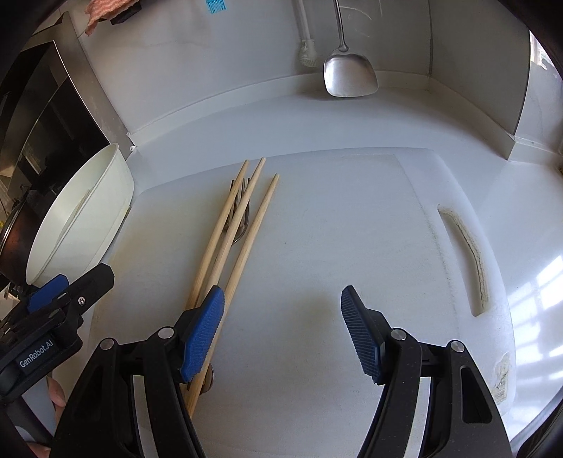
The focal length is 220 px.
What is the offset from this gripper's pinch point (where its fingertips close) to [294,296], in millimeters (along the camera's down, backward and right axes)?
(0, -10, 7)

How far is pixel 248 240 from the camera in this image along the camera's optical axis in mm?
164

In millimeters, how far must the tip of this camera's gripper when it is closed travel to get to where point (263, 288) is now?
23

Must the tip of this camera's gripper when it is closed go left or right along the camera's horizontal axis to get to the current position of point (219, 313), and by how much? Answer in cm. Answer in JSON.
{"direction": "left", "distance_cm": 3.6}

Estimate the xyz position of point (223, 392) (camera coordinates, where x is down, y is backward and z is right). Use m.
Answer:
(0.098, -0.111, -0.039)

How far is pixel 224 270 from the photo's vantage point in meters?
0.161

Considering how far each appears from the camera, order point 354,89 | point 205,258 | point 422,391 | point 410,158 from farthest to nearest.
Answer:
point 354,89 → point 410,158 → point 205,258 → point 422,391

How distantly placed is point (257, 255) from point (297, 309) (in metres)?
0.051

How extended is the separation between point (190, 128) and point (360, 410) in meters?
0.507

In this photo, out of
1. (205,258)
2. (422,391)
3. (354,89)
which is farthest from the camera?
(354,89)

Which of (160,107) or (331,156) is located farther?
(160,107)

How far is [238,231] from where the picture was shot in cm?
17.5

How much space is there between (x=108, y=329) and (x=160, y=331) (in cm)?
15.9

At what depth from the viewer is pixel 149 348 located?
0.205 ft

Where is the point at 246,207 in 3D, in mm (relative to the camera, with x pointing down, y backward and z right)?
(-26, -172, -30)

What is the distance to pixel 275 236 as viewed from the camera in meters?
0.169

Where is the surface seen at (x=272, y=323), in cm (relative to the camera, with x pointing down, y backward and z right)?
(5.4, -13.2, -0.7)

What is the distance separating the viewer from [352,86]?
0.954ft

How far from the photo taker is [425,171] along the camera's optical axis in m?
0.177

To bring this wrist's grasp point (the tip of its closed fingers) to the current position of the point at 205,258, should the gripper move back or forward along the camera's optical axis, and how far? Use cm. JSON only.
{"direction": "forward", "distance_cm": 2.2}

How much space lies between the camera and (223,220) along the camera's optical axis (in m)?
0.165

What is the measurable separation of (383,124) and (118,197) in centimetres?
38.3

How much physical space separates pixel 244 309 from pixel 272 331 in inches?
1.01

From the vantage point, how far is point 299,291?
14.0 centimetres

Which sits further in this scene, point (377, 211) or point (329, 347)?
point (377, 211)

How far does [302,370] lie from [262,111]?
1.271 feet

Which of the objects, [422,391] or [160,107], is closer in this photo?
[422,391]
